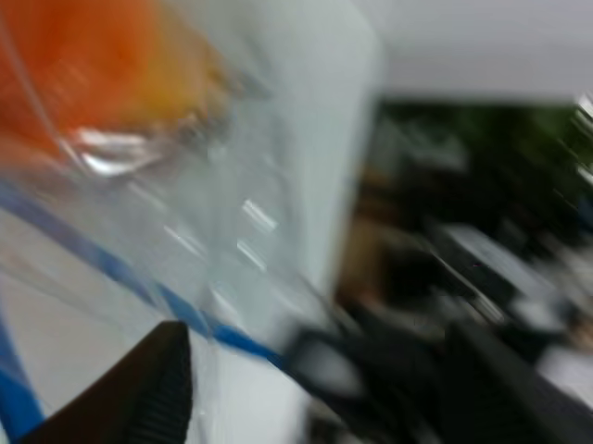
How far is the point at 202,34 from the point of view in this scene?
11.98 inches

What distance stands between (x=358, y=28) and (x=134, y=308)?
1.147ft

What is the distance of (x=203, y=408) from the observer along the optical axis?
0.37 metres

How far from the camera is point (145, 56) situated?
266mm

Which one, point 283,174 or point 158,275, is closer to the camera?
point 158,275

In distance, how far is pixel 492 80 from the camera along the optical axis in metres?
0.66

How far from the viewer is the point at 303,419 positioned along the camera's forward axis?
0.54 metres

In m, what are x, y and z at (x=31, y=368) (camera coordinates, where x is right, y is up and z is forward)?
(-0.111, -0.059, 0.234)

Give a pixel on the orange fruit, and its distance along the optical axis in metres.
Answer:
(75, 65), 0.229 metres

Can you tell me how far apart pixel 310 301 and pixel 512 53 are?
15.08 inches

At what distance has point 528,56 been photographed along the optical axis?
0.65 m

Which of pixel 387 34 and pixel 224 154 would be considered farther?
pixel 387 34

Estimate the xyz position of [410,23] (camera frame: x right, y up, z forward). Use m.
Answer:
(0.119, 0.222, 0.621)

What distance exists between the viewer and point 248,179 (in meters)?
0.38

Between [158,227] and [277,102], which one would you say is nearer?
[158,227]

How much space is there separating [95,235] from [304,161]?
0.747 feet

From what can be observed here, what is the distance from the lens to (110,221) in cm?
26.2

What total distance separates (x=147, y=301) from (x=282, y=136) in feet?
0.56

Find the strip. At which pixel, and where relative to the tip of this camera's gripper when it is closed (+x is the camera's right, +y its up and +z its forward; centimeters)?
(121, 270), offset (-9.1, 0.8, 15.1)
